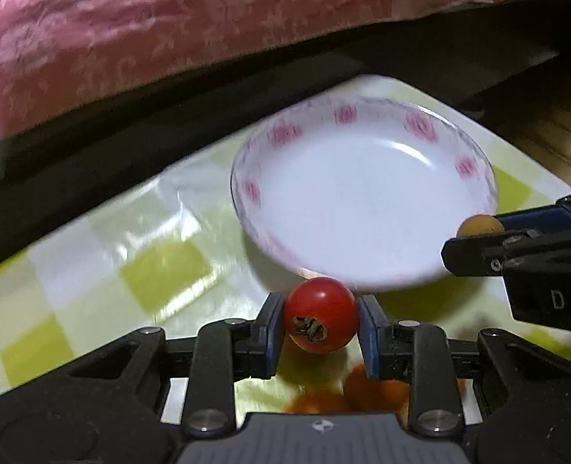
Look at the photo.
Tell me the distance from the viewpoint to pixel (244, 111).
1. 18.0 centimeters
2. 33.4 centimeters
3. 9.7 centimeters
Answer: 2
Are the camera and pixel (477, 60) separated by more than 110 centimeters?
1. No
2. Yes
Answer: 1
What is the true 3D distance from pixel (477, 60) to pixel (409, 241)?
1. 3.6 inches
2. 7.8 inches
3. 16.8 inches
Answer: 3
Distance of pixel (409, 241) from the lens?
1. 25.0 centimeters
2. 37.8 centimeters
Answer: 1
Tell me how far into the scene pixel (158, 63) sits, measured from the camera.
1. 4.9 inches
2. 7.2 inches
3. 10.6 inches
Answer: 3
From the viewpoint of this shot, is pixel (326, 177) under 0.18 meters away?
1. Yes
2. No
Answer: 2
